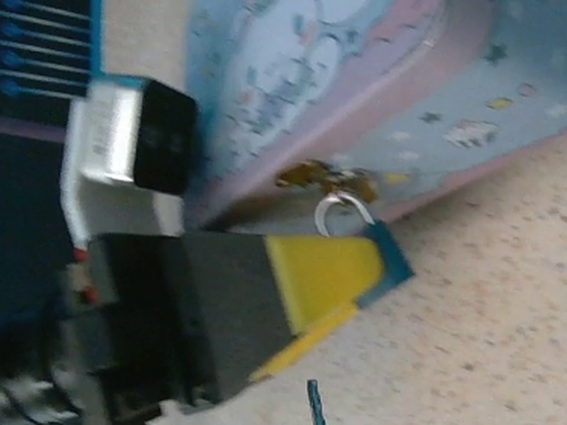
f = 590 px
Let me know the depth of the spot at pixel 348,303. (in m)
0.200 meters
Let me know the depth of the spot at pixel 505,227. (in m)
0.224 meters
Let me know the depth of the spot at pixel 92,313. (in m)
0.197 meters
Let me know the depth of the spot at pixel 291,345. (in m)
0.194 meters
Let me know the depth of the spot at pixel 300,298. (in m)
0.194 meters
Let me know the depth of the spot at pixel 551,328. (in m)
0.203 meters
